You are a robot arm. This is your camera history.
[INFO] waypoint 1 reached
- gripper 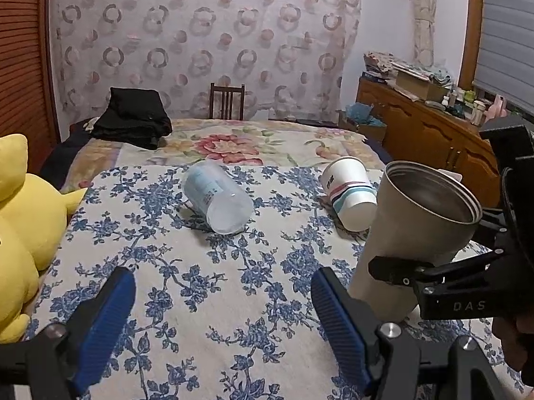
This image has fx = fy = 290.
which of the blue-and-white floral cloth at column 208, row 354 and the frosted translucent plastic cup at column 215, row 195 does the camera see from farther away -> frosted translucent plastic cup
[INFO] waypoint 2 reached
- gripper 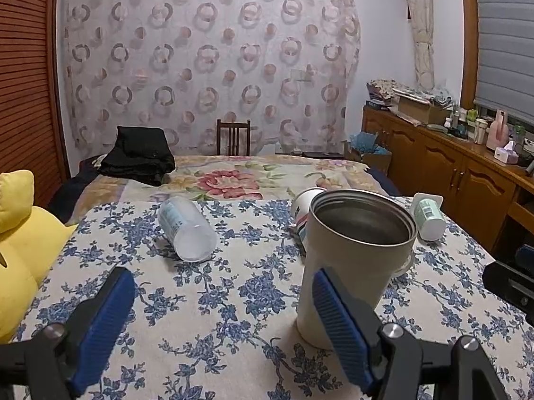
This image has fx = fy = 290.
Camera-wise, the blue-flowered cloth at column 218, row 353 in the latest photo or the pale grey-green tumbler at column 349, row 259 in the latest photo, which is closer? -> pale grey-green tumbler
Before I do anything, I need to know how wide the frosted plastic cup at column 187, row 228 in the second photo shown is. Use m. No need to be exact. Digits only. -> 0.05
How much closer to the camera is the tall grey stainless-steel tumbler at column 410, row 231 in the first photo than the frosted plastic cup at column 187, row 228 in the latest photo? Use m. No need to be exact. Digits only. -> 0.18
